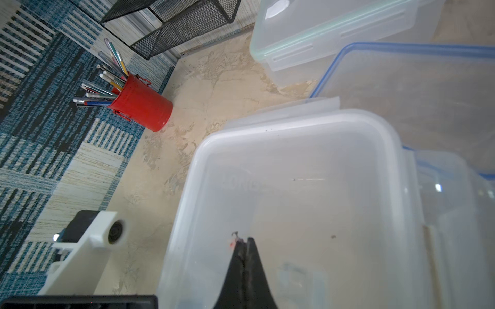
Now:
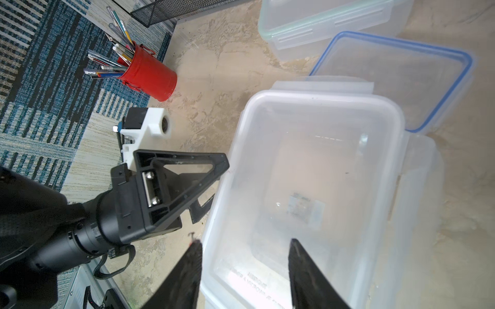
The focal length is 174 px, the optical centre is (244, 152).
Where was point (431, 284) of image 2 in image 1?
out of view
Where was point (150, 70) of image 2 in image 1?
[142, 99]
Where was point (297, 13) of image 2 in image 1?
[293, 28]
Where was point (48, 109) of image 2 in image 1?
[33, 138]
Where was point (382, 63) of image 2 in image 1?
[408, 82]
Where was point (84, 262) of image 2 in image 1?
moved
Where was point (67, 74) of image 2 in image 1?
[61, 104]
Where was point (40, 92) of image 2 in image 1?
[27, 121]
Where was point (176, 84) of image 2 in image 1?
[171, 114]
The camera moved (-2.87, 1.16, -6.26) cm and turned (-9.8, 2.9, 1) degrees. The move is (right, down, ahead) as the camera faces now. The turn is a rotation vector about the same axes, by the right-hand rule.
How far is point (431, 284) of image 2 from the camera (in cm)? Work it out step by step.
Same point in image 1: out of view, so can't triangulate
Estimated depth ≈ 17.6 cm
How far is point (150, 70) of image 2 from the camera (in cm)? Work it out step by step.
Same point in image 1: (142, 99)
Lens distortion: small, but non-square pixels can throw off triangulation
Estimated depth ≈ 44.2 cm
